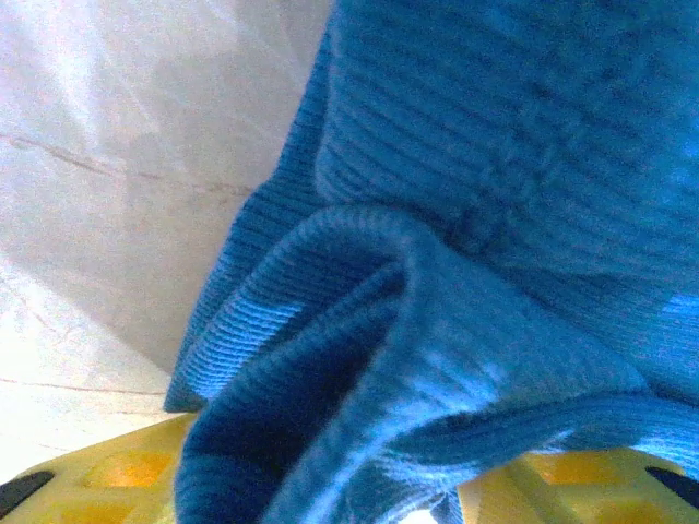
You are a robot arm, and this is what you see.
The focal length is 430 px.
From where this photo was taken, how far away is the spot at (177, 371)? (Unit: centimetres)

7.6 centimetres

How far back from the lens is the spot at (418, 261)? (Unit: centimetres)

5.3 centimetres

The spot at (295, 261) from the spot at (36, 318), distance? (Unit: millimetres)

49 millimetres

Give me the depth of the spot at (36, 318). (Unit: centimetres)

7.3 centimetres

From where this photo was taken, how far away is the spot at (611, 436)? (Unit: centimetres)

6.6 centimetres

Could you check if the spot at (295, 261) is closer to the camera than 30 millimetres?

nope

